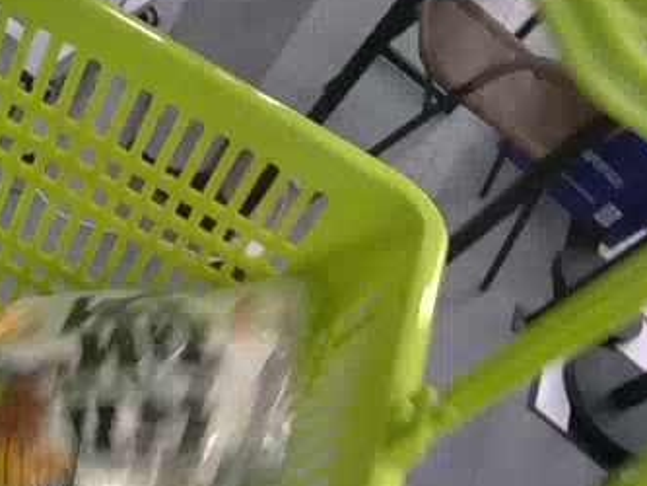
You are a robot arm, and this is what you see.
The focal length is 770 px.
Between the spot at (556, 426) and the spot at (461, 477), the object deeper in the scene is the spot at (556, 426).
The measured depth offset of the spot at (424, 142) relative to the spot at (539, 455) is 1.6 ft.
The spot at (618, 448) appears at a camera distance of 6.2 ft.
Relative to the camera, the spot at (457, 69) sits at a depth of 5.4 ft.
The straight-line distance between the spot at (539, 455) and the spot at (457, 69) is 2.9 ft.
